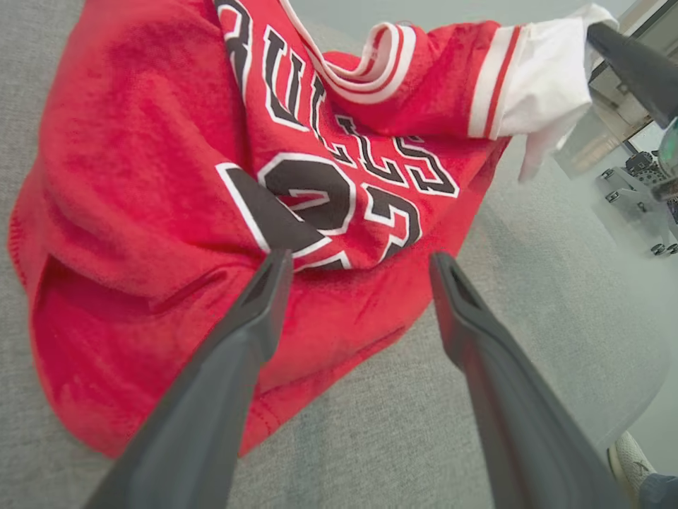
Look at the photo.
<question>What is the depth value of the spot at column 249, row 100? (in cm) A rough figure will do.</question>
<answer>Somewhere near 12 centimetres.</answer>
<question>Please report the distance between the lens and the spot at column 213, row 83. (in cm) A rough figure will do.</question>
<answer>Depth: 12 centimetres.</answer>
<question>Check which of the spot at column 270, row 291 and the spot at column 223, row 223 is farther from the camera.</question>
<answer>That would be the spot at column 223, row 223.</answer>
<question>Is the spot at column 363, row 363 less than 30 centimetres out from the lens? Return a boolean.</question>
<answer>True</answer>
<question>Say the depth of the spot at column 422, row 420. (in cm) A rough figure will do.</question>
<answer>About 17 centimetres from the camera.</answer>
